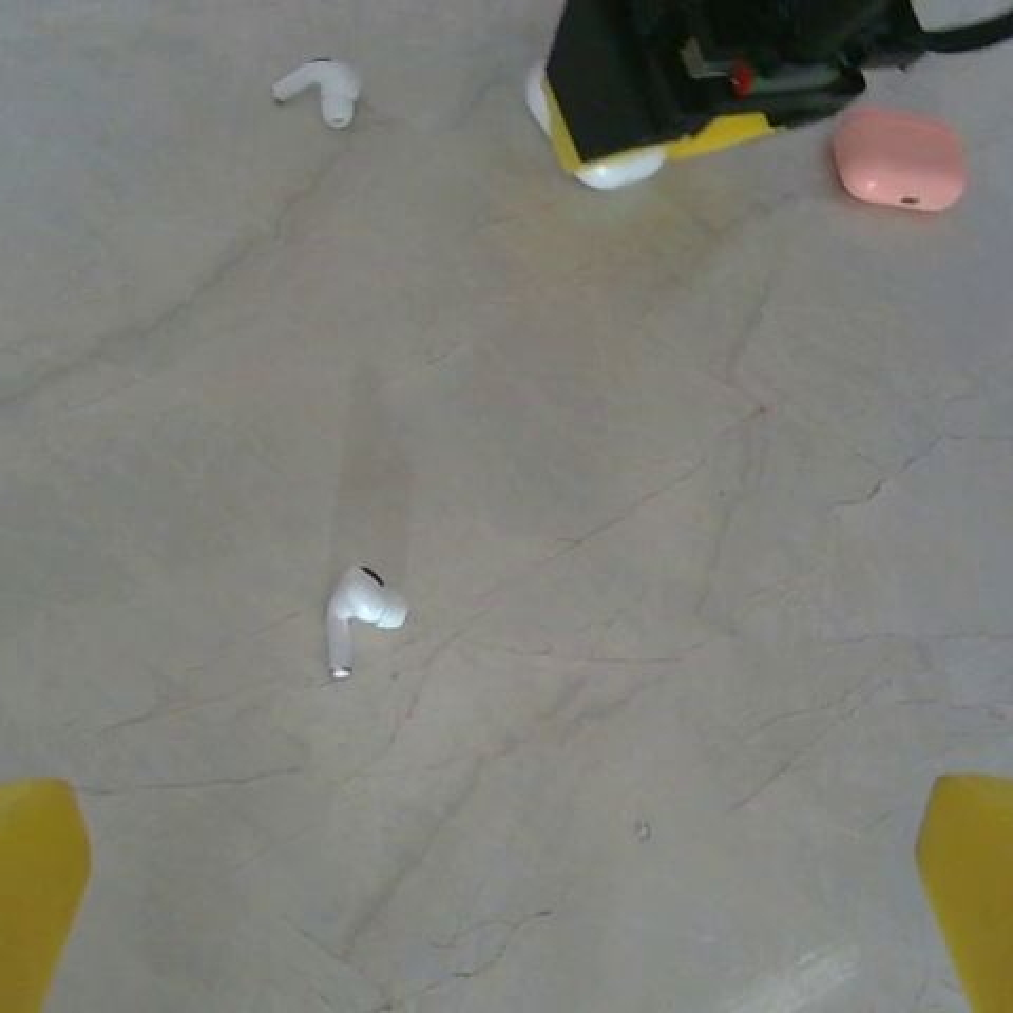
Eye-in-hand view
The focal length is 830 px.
**Before the grasp: does the coral charging case seen at (897, 159) fit within a 2 cm grip aperture?**
nope

**Give me the range from the camera to the coral charging case seen at (897, 159). Roughly is fine.**
36 cm

**Need the coral charging case seen at (897, 159)'s length. Roughly is fine.**
6 cm

